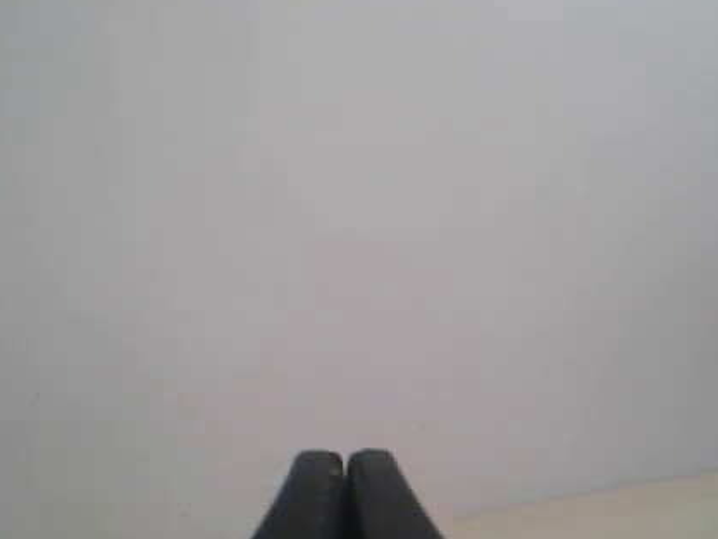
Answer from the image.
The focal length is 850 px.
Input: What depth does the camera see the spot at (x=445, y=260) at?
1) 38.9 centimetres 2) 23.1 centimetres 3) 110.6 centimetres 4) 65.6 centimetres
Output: 4) 65.6 centimetres
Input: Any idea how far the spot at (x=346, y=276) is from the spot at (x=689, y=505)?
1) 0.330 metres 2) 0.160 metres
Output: 1) 0.330 metres
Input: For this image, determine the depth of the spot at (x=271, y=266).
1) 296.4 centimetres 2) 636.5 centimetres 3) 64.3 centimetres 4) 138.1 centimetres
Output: 3) 64.3 centimetres
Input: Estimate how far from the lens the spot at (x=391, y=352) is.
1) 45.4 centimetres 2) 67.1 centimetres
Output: 2) 67.1 centimetres
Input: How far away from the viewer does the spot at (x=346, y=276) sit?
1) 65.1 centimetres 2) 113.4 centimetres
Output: 1) 65.1 centimetres
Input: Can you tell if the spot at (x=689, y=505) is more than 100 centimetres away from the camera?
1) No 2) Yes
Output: 1) No
